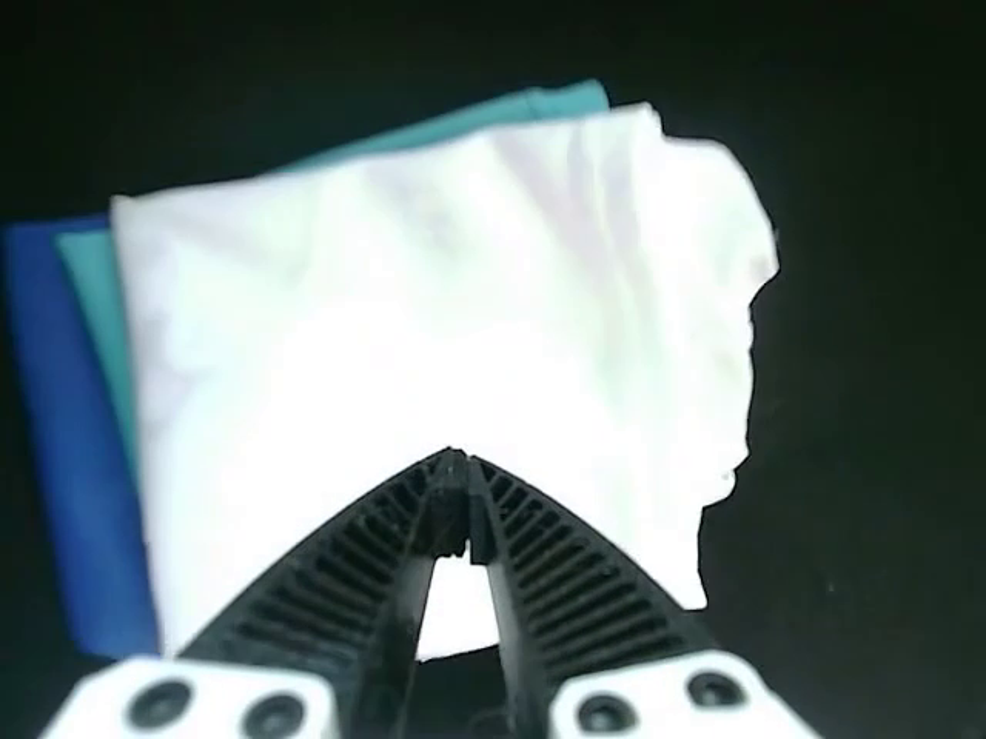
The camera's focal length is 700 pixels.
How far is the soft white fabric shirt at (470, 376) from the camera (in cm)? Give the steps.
True size ~ 20.6 cm
Opposite edges: (138, 411), (750, 347)
Apparent size = sqrt((750 - 138)**2 + (411 - 347)**2) = 615 px
Depth = focal length * true size / apparent size = 700 * 20.6 / 615 = 23.4 cm
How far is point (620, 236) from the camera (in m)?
0.246
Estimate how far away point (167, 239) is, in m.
0.215
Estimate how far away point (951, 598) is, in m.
0.263
